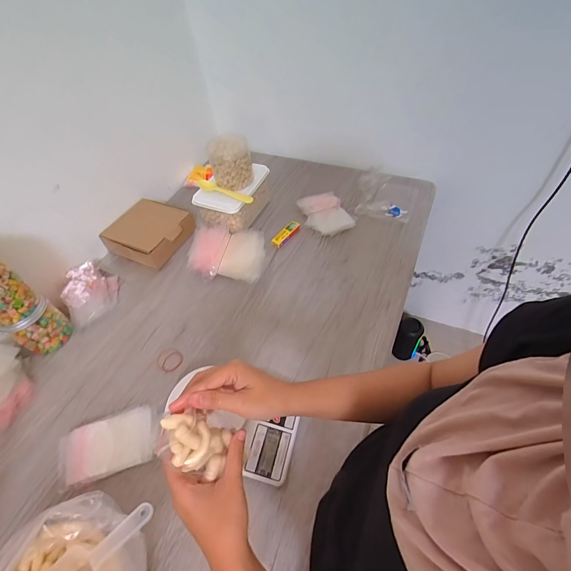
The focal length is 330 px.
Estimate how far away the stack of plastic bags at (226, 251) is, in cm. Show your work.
Opposite edges: (188, 254), (265, 254)
Real span ≈ 17.5 cm
Apparent span = 265 − 188 = 77 px
Distance = focal length × real span / apparent span = 330 × 17.5 / 77 = 75.0 cm
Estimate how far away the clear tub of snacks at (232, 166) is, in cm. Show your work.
Opposite edges: (230, 133), (230, 190)
Real span ≈ 13.3 cm
Apparent span = 190 − 133 = 57 px
Distance = focal length × real span / apparent span = 330 × 13.3 / 57 = 77.0 cm
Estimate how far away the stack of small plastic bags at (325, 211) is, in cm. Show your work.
Opposite edges: (315, 194), (333, 235)
Real span ≈ 11.2 cm
Apparent span = √((333 − 315)² + (235 − 194)²) = 45 px
Distance = focal length × real span / apparent span = 330 × 11.2 / 45 = 82.1 cm
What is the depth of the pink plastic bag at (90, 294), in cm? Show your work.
Opposite edges: (64, 304), (117, 276)
Real span ≈ 13.1 cm
Apparent span = √((117 − 64)² + (304 − 276)²) = 60 px
Distance = focal length × real span / apparent span = 330 × 13.1 / 60 = 72.0 cm
